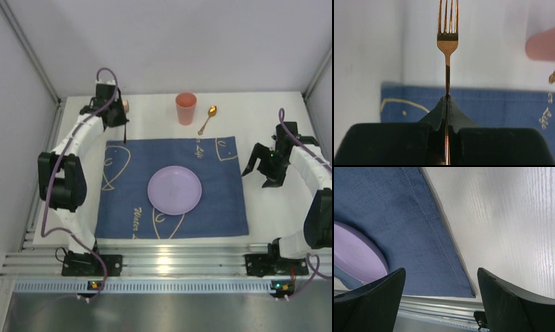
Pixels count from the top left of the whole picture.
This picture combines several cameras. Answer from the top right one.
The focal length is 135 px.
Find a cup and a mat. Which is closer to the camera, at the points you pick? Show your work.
Cup: at (542, 45), depth ≈ 25.2 cm
Mat: at (499, 106), depth ≈ 30.5 cm
Depths: 25.2 < 30.5
Closer: cup
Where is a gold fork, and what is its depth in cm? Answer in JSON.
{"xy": [447, 37], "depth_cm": 14.2}
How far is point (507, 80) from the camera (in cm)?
30.6
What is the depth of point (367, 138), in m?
0.032
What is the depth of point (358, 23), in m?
0.236
